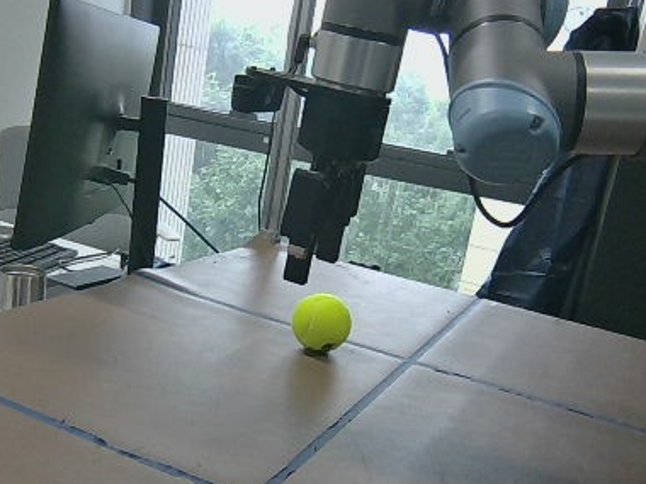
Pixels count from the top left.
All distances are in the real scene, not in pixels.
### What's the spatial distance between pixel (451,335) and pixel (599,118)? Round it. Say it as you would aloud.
fifty-three centimetres

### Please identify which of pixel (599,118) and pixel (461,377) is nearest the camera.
pixel (599,118)

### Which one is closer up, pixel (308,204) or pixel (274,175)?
pixel (308,204)

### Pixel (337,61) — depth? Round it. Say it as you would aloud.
sixty-three centimetres

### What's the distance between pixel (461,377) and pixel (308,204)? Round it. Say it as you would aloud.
thirty-six centimetres

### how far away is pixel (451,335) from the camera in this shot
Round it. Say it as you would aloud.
one hundred seven centimetres

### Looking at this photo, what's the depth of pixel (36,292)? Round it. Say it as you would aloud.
ninety-four centimetres

